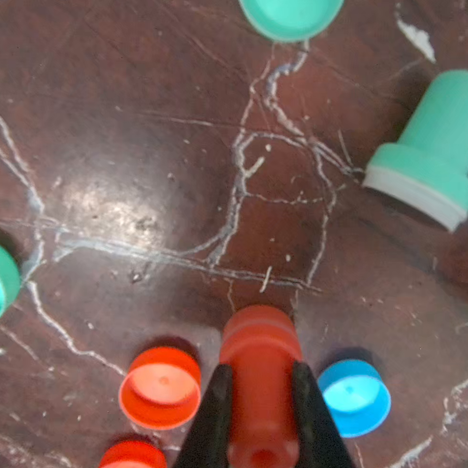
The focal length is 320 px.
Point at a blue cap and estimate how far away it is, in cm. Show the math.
Position in the image: (357, 396)
Endpoints: (340, 361), (372, 430)
Apparent size = sqrt((372 - 340)^2 + (430 - 361)^2) = 76 px
Real size ≈ 2.8 cm
Distance from the camera = focal length * real size / apparent size = 320 * 2.8 / 76 = 11.8 cm
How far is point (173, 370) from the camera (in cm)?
10.9
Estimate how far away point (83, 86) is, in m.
0.085
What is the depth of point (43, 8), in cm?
8.0
